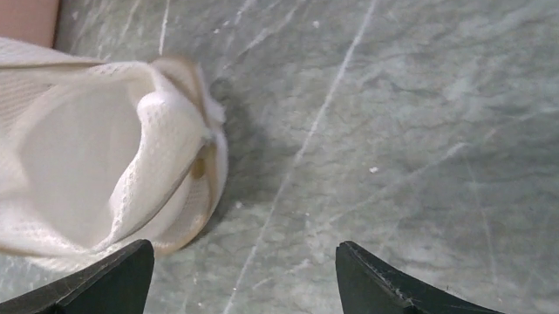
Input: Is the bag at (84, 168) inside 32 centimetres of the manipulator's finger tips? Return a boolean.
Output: True
